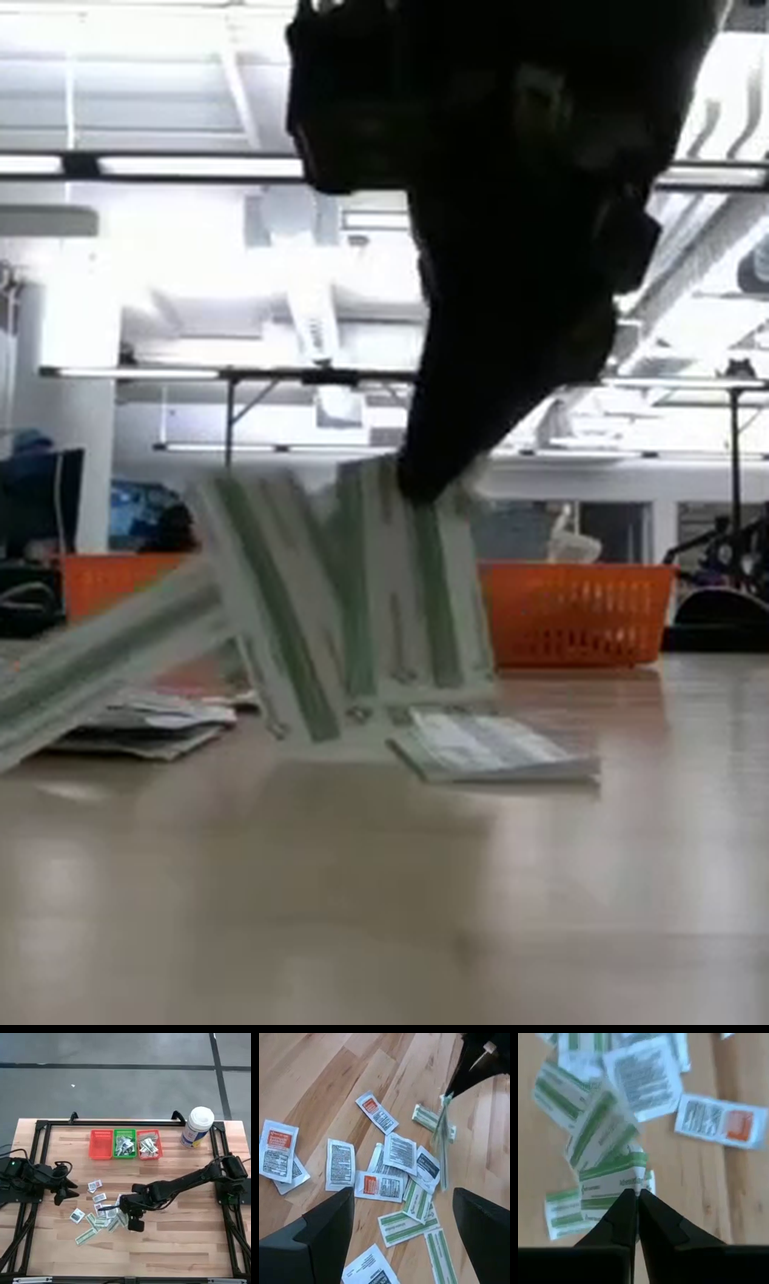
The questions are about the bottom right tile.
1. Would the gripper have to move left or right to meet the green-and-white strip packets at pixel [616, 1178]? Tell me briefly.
Pretty sure it's left.
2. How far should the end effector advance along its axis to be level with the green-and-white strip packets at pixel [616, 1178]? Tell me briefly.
The green-and-white strip packets at pixel [616, 1178] is 1.5 centimeters ahead.
